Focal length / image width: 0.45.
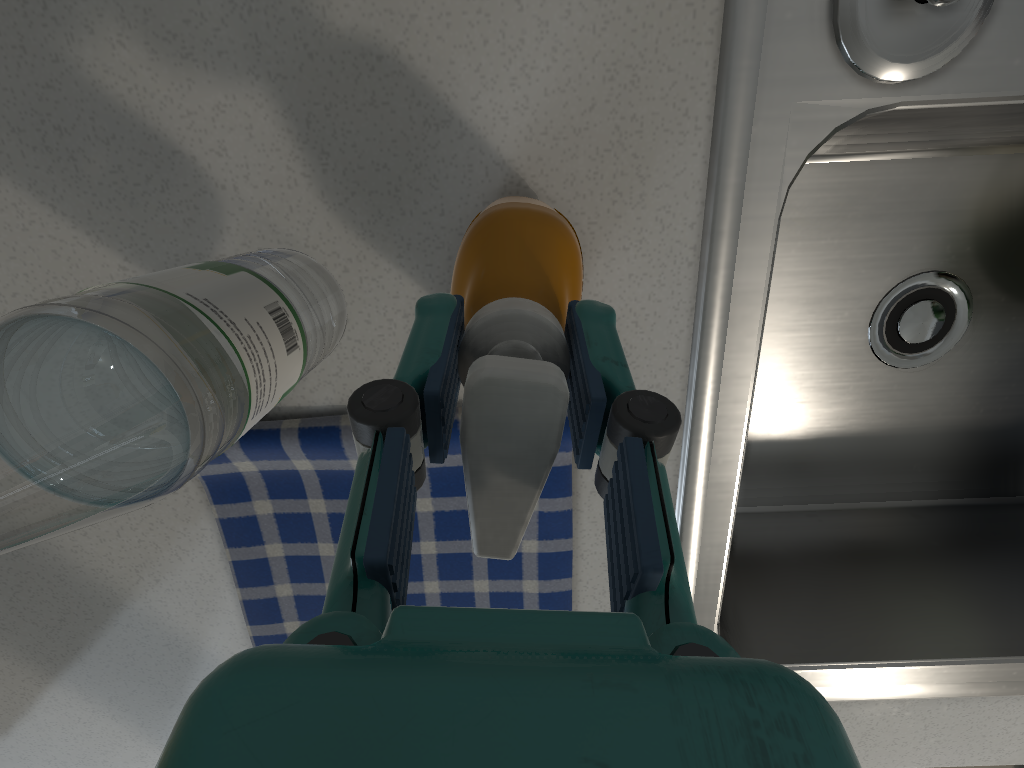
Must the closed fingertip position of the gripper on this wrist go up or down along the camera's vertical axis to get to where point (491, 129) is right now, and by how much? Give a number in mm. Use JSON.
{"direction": "up", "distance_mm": 115}

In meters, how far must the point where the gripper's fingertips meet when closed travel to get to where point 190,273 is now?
0.122

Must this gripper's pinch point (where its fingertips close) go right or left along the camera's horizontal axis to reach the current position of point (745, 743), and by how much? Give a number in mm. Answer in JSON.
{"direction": "right", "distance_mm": 22}

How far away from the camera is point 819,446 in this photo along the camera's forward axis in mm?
490

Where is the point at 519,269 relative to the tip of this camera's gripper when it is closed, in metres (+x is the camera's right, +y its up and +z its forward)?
(0.002, 0.030, 0.019)

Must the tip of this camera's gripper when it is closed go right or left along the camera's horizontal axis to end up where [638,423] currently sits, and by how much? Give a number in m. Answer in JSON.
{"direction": "right", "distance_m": 0.026}

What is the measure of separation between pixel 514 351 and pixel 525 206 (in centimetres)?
7.1

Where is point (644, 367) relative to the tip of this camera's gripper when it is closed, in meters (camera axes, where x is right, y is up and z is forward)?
(0.075, 0.003, 0.141)

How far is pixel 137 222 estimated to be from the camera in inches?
9.74

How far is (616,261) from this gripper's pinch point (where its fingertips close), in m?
0.143

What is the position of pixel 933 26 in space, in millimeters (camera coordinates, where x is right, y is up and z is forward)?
(182, 154, 209)

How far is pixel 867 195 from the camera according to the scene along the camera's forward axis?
402mm

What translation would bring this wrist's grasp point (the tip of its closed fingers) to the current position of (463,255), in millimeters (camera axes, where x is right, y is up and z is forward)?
(-17, 38, 33)

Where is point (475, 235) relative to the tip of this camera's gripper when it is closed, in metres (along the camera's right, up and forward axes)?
(-0.013, 0.044, 0.030)

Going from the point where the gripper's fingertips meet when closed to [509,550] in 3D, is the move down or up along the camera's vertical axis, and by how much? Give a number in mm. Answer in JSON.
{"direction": "down", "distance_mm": 46}

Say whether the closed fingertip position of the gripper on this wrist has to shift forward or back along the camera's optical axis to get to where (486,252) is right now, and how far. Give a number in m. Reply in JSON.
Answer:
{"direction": "forward", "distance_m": 0.024}

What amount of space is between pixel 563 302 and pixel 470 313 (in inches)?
1.21

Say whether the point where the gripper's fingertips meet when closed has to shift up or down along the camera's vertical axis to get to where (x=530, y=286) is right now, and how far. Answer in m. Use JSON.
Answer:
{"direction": "up", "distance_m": 0.024}

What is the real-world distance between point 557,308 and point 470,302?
2.8 centimetres

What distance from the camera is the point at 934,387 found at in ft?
1.530
